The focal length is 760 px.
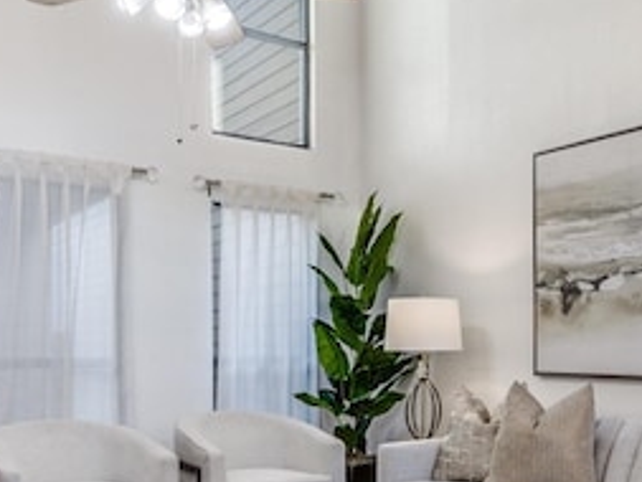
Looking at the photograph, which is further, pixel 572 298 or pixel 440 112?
pixel 440 112

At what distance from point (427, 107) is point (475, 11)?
2.19ft

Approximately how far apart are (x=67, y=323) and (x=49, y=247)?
0.43m

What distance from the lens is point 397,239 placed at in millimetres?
5193

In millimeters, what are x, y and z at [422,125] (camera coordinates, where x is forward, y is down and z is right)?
(5080, -743, 685)

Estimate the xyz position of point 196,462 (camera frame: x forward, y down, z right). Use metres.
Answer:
(3.78, 1.13, -0.62)

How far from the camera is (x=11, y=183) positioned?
14.1 feet

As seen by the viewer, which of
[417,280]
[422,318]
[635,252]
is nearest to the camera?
[635,252]

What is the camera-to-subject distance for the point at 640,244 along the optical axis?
3548 mm

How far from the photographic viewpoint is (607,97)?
3.81m

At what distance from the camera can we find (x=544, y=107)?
4155mm

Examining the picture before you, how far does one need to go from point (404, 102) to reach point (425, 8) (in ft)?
1.98

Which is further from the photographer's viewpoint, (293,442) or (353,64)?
(353,64)

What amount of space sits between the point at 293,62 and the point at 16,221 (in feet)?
7.65

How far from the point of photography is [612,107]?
12.4ft

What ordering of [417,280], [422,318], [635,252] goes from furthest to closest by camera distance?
[417,280], [422,318], [635,252]

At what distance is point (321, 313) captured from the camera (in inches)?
208

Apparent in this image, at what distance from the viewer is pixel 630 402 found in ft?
11.6

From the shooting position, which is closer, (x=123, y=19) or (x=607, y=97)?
(x=607, y=97)

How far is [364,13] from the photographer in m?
5.74

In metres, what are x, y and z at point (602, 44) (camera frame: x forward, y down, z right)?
(3.86, -0.98, 1.43)

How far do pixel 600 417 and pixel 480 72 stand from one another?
2.17m

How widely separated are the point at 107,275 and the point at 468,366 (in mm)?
2204
